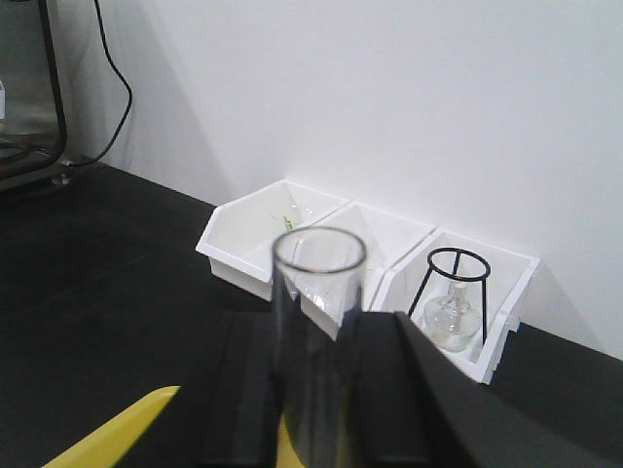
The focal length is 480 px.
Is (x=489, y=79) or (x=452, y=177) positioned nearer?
(x=489, y=79)

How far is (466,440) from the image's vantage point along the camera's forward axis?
2.67 inches

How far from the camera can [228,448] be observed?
0.238ft

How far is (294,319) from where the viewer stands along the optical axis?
0.102 meters

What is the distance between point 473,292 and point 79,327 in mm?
550

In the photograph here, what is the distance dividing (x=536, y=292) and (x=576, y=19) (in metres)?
0.381

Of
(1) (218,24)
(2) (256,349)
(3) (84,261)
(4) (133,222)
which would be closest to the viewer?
(2) (256,349)

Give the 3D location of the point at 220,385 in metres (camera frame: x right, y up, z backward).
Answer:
(-0.017, -0.030, -0.088)

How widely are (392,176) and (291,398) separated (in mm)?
730

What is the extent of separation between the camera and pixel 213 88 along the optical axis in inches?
38.16

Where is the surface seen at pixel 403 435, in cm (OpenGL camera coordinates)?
(1.5, -3.5, -7.9)

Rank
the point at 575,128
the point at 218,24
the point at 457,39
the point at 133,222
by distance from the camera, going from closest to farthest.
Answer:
the point at 575,128 → the point at 457,39 → the point at 218,24 → the point at 133,222

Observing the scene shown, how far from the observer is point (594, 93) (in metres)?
0.607

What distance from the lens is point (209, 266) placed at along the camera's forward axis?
85.2 cm

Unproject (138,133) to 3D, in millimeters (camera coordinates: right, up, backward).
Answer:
(-414, 203, -1156)

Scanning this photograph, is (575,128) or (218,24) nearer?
(575,128)

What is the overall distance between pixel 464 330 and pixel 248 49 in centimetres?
60.8

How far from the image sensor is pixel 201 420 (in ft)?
0.259

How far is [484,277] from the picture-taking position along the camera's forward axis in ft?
2.050

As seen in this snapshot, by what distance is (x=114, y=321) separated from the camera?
70.4 cm

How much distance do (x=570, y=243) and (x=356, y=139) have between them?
1.182ft

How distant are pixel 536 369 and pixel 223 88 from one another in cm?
72.8

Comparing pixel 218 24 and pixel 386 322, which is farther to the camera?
pixel 218 24
